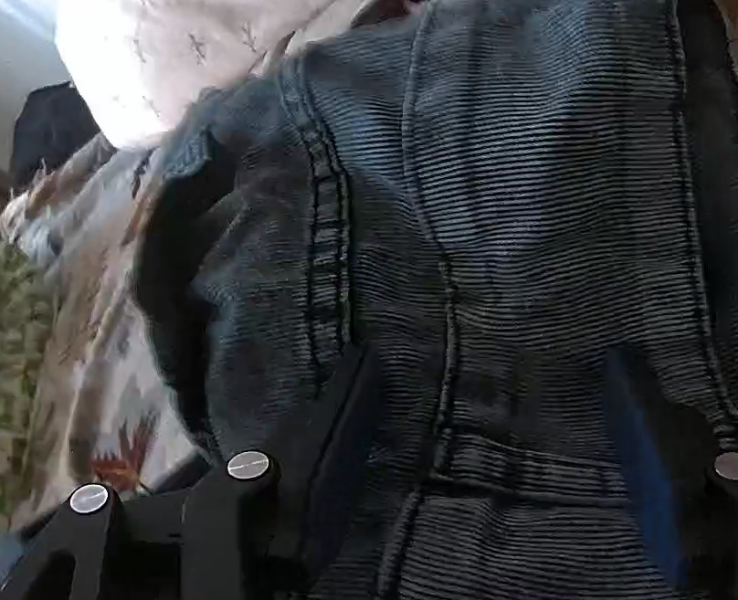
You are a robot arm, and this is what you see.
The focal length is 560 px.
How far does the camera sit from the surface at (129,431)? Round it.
0.34 m
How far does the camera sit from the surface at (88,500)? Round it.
0.08 m
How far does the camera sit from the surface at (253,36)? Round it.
0.38 m
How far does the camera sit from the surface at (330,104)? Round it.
0.15 m
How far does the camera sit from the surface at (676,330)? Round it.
0.10 m
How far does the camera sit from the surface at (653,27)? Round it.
0.10 m
